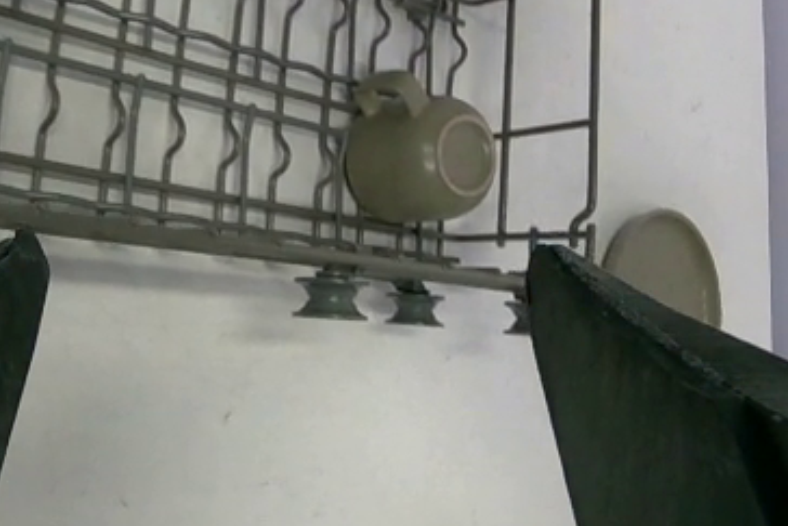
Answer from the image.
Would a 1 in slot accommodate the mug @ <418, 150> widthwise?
No

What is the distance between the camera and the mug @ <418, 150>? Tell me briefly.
In this image, the depth of the mug @ <418, 150> is roughly 16 in.

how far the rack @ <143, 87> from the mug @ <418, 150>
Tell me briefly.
Measured in 3D, the distance from the rack @ <143, 87> to the mug @ <418, 150> is 5 in.

